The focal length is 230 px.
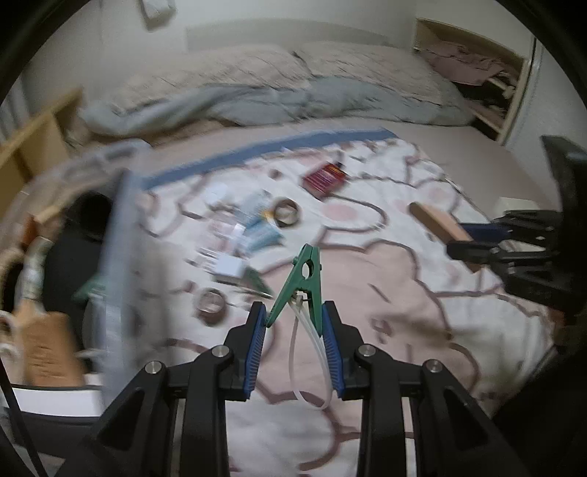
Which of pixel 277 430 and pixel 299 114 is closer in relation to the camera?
pixel 277 430

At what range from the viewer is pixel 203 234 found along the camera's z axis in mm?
369

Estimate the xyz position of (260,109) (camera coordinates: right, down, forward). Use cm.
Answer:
(-9.9, -45.1, 61.2)

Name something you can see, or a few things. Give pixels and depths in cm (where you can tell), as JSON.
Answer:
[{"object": "patterned blanket", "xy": [385, 286], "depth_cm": 31.2}, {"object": "grey duvet", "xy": [293, 98], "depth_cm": 62.3}, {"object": "red box", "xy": [325, 178], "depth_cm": 42.2}, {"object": "clear bin", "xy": [73, 257]}, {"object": "green clothes peg", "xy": [302, 282], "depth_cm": 12.0}]

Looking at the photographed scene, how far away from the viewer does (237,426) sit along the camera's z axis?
199mm

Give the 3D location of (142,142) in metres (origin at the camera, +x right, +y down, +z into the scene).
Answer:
(-0.199, -0.145, 0.226)

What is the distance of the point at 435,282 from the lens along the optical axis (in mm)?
313

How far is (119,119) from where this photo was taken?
0.452 metres

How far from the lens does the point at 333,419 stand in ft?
0.671

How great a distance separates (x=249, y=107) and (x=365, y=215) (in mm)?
514

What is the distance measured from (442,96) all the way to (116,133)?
1.356 metres

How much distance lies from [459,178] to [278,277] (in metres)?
0.615

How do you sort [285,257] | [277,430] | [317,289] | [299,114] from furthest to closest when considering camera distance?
[299,114] → [285,257] → [277,430] → [317,289]

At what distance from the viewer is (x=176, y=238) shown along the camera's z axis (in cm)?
37.2

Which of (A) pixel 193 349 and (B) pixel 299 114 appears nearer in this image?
(A) pixel 193 349

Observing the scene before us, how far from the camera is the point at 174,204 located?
0.406 m

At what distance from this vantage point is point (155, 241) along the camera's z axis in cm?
36.6

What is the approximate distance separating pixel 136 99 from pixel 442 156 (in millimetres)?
1025
